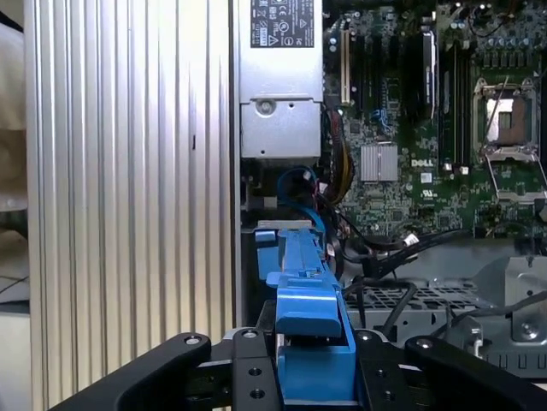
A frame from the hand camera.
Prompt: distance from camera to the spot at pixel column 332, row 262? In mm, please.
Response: 320 mm

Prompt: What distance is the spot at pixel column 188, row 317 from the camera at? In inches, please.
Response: 17.1 in

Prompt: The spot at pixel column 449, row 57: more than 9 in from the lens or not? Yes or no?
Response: yes

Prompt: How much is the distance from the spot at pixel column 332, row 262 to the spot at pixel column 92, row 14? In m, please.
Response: 0.427 m

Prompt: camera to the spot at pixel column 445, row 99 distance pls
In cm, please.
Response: 38.6 cm

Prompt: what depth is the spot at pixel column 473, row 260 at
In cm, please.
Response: 42.3 cm

